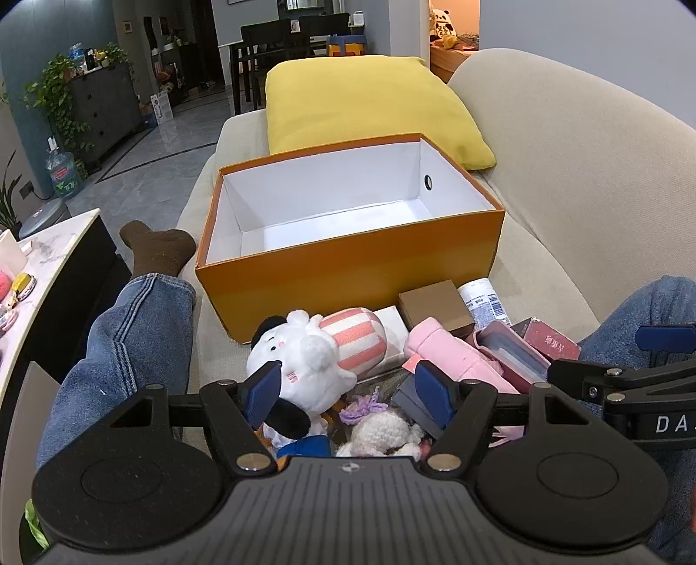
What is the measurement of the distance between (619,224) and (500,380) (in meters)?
0.34

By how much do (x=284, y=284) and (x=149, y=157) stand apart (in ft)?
8.57

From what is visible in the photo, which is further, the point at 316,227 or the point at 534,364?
the point at 316,227

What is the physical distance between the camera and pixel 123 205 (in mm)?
1554

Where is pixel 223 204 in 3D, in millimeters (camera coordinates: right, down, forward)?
(-160, -115, 387)

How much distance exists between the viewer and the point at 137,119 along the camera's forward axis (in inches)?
101.53

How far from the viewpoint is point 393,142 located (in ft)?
1.37

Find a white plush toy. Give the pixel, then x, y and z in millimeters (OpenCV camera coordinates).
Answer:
[305,352], at (-30, 40, 219)

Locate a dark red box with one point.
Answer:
(550,341)

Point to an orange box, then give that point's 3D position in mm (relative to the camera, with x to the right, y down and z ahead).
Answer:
(348, 270), at (0, -21, 291)

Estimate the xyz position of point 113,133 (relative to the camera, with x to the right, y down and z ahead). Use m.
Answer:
(-2.280, -1.556, 2.279)

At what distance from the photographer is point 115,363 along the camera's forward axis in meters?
0.23

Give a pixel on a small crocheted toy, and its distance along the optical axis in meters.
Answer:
[379,426], 0.210 meters

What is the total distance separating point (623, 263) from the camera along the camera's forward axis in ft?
1.07

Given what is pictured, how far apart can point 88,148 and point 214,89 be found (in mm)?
2329

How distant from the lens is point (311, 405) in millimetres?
220

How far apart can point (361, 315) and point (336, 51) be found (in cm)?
269.9

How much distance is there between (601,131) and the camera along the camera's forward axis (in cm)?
33.6

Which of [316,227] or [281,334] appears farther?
[316,227]

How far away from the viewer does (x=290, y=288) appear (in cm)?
29.4

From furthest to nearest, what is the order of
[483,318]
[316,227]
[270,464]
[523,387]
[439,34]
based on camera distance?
1. [439,34]
2. [316,227]
3. [483,318]
4. [523,387]
5. [270,464]

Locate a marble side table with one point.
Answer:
[48,270]

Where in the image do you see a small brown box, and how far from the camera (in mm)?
[435, 307], 304 mm
